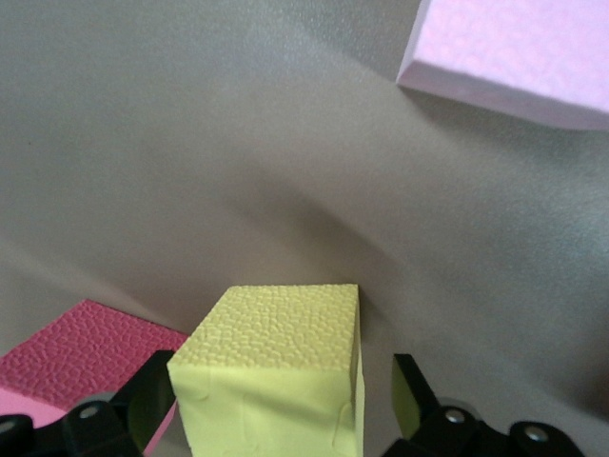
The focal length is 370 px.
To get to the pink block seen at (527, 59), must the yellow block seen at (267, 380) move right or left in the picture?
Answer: Right
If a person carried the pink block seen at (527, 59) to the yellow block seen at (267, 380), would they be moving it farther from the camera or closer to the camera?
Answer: Farther
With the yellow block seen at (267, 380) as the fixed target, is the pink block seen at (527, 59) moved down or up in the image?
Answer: Down
